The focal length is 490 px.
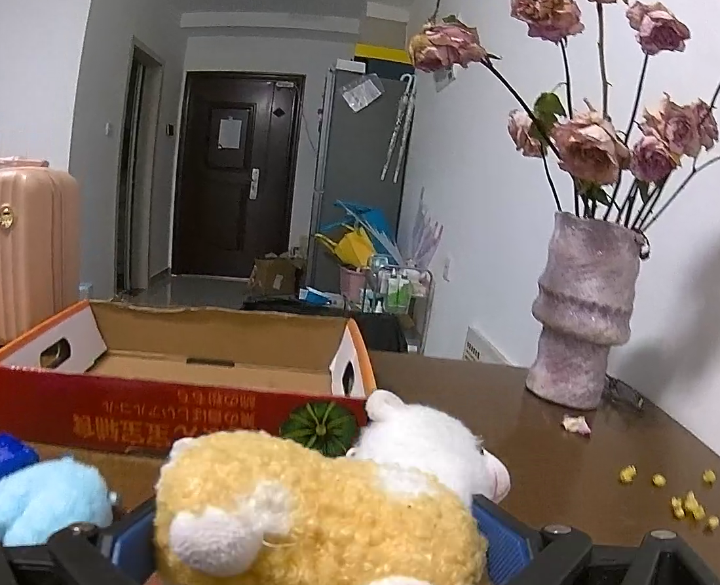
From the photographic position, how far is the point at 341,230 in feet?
9.478

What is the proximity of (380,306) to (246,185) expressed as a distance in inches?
119.11

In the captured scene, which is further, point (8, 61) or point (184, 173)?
point (184, 173)

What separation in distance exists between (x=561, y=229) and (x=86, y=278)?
305.1 centimetres

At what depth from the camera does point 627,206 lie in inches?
20.60

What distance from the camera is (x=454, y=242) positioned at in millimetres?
1934

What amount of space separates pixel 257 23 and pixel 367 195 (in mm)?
2421

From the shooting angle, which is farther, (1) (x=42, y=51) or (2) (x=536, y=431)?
(1) (x=42, y=51)

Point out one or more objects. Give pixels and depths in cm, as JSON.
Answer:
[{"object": "yellow-and-white plush toy", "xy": [320, 542], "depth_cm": 9.6}, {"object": "vase", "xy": [582, 313], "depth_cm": 54.9}]

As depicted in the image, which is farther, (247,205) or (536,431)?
(247,205)

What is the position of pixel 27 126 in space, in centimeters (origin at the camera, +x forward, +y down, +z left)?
(229.7, -110.1, 190.6)

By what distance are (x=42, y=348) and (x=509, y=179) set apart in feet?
4.373

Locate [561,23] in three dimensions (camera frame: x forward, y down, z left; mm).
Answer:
(415, -284, -206)

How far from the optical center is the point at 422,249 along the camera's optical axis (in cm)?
238.4

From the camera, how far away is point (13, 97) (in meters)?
2.239

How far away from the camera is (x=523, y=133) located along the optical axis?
1.979ft

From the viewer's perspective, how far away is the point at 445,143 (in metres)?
2.167

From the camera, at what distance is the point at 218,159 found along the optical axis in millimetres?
4596
